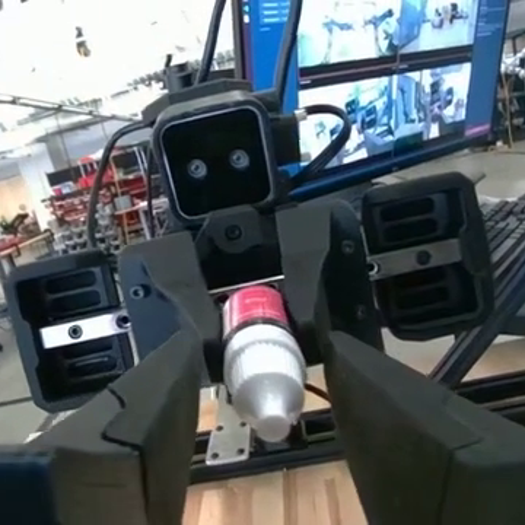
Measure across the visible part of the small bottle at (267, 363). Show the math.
Physical size ≈ 1.7 cm
Endpoints: (225, 363), (304, 363)
Size in pixels = 304 - 225 = 79 px
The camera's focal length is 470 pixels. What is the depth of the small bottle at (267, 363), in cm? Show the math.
Depth = focal length × physical size / size in pixels = 470 × 1.7 / 79 = 10.1 cm
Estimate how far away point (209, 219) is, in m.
0.194
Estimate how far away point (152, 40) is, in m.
5.103
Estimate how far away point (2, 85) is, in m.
4.562
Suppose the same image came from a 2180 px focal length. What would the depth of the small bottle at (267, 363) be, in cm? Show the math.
Depth = focal length × physical size / size in pixels = 2180 × 1.7 / 79 = 46.9 cm
